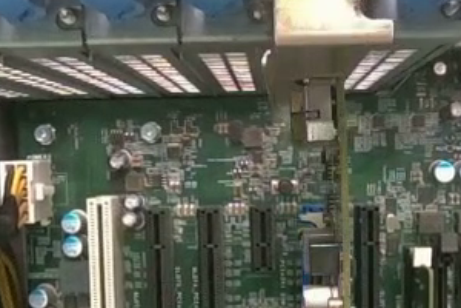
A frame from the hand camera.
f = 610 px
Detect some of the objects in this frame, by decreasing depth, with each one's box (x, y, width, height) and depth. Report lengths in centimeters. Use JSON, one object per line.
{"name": "blue silver capacitor", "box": [61, 236, 25, 23], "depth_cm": 23.3}
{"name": "blue silver capacitor", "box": [60, 209, 28, 27], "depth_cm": 23.2}
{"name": "black PCIe slot", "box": [249, 206, 26, 67], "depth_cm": 23.1}

